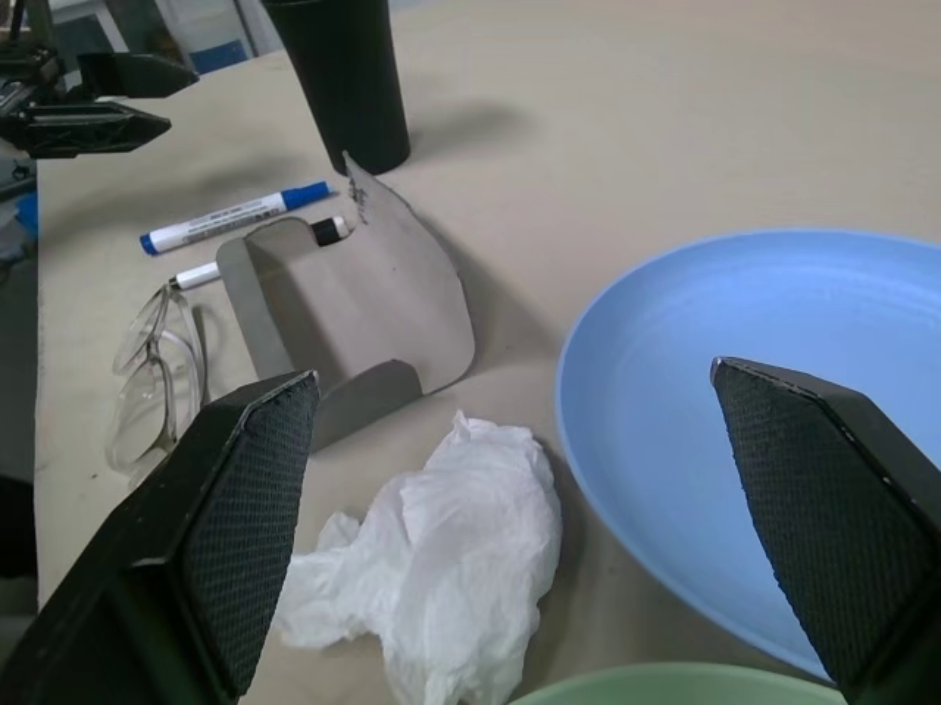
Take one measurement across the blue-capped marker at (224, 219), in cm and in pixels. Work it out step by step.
Actual size ~ 12.9 cm
Endpoints: (142, 246), (328, 187)
Apparent size = sqrt((328 - 142)**2 + (246 - 187)**2) = 195 px
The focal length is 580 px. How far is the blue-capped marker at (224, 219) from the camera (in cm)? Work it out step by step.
Distance = focal length * actual size / apparent size = 580 * 12.9 / 195 = 38.4 cm
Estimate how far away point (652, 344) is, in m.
0.247
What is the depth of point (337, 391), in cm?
22.5
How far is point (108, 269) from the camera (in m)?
0.384
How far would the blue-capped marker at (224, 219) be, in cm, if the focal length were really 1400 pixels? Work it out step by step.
Distance = focal length * actual size / apparent size = 1400 * 12.9 / 195 = 92.6 cm
